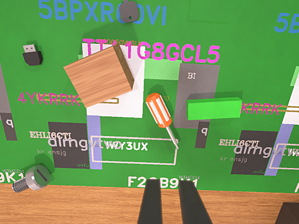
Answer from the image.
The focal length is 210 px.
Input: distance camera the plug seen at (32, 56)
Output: 270 mm
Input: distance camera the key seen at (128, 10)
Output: 256 mm
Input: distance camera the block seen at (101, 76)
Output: 241 mm
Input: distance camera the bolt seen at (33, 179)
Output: 316 mm
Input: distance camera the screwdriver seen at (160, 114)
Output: 291 mm
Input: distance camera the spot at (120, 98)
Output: 305 mm
